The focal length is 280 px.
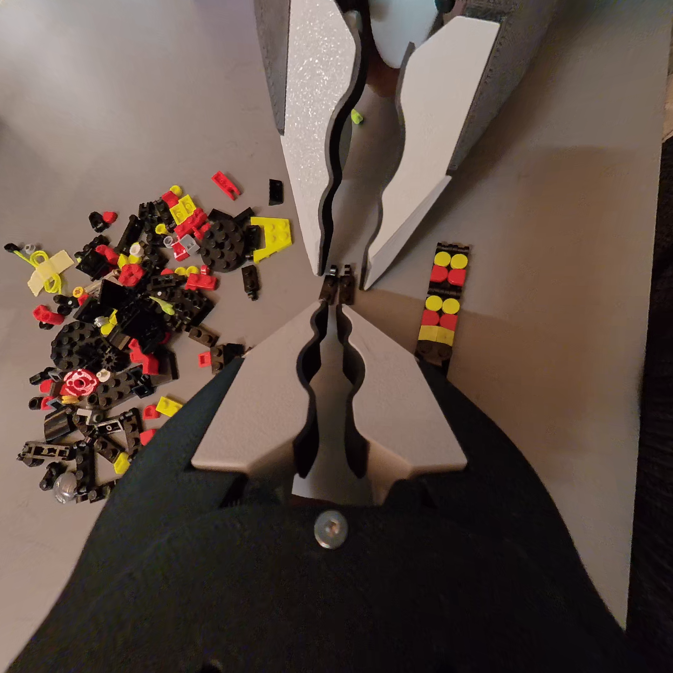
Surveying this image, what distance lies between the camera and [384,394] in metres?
0.083

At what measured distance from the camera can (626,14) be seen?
0.168 meters

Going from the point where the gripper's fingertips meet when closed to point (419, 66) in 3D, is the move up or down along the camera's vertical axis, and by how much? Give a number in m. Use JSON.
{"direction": "up", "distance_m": 0.076}

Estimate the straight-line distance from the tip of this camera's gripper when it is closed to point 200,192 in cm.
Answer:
13.1

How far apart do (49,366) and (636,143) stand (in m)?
0.359

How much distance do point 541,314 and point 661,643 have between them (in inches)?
4.98

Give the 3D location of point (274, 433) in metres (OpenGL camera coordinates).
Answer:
(-0.016, -0.025, -0.072)

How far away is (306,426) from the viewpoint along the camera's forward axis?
0.073 m

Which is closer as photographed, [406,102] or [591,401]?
[406,102]

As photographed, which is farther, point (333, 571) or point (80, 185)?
point (80, 185)

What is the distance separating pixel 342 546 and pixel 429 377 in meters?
0.055

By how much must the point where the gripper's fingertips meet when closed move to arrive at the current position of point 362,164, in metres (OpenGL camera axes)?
(0.016, 0.093, -0.023)

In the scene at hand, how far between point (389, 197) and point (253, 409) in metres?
0.099

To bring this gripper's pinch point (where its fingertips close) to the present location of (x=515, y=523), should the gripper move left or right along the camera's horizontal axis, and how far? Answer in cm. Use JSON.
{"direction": "right", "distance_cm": 3.5}

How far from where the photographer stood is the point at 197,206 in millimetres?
190

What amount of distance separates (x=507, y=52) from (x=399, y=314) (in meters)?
0.101

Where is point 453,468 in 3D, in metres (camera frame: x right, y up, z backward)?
(0.027, -0.030, -0.064)

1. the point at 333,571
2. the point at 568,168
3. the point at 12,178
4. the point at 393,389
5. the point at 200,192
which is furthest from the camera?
the point at 12,178

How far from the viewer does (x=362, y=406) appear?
0.079 metres

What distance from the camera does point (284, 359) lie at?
9.7 centimetres

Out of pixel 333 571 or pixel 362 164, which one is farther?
pixel 362 164

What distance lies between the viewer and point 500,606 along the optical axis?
1.65 inches

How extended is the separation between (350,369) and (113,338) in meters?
0.154

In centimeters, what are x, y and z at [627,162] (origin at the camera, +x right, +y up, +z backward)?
(15.4, 9.2, -14.9)

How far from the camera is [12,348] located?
0.187m

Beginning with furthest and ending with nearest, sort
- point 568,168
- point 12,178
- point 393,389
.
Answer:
point 12,178 > point 568,168 > point 393,389

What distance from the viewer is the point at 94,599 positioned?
45 mm
